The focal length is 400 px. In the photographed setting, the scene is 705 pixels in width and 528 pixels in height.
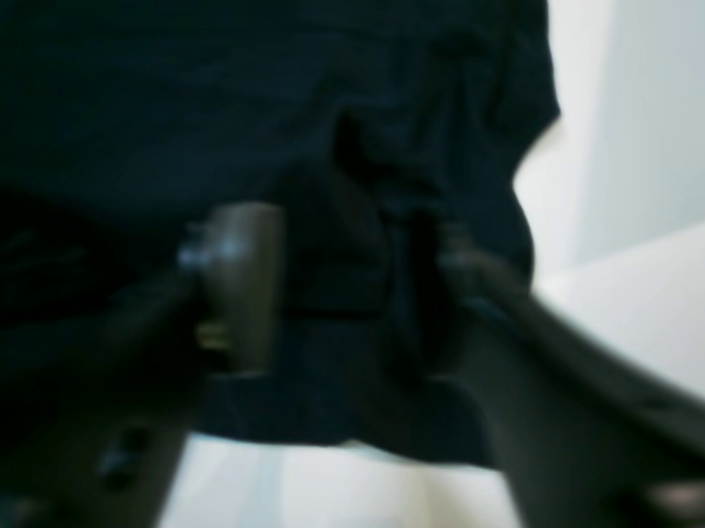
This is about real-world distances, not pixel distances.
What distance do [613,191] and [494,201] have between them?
0.078m

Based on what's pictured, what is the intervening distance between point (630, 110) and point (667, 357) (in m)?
0.145

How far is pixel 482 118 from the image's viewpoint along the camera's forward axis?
0.715 ft

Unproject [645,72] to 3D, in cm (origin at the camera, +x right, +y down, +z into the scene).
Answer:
(17.1, -11.2, 23.8)

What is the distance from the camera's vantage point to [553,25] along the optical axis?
227 mm

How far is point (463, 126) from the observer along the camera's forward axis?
0.712 ft

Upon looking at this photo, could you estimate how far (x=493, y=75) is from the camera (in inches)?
8.68

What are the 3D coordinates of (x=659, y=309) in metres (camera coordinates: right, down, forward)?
(0.177, 0.026, 0.235)

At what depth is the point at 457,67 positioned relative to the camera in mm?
220

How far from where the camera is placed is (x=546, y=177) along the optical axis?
22.3cm

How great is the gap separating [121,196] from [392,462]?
0.179 metres

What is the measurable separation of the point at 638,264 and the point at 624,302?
24 mm

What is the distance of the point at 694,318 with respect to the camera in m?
0.239

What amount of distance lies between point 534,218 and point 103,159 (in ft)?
0.684

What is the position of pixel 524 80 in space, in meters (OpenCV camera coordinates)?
(0.094, -0.100, 0.221)

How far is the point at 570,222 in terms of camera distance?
22.5cm

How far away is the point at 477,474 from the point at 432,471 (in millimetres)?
25

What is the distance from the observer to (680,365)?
23.8 cm
